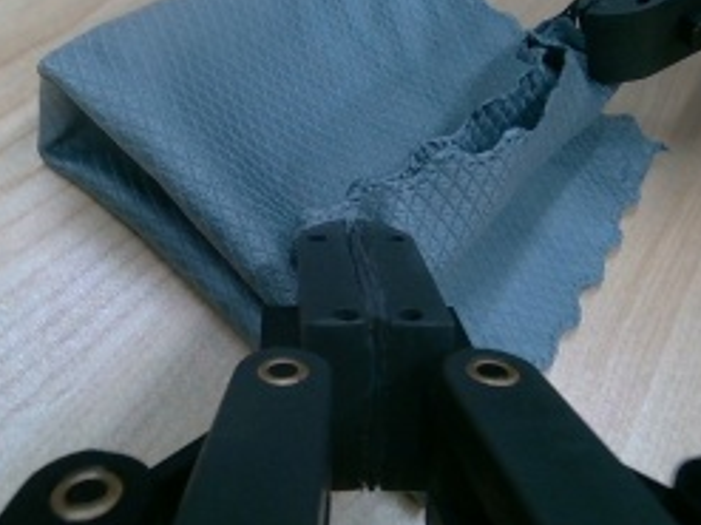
Which is closer: pixel (571, 154), the shared grey cloth seen at (313, 109)?
shared grey cloth seen at (313, 109)
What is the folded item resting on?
The folded cloth is lying on a light surface with a wood-grain look.
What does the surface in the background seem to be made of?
Pale wood or wood-look laminate.
Distance of the shared grey cloth seen at (313, 109) relative to pixel (597, 202) (inches)? Leave out the unit.
2.9
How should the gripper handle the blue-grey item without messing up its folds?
Pinch it gently by an edge and move it slowly so the layers stay together.
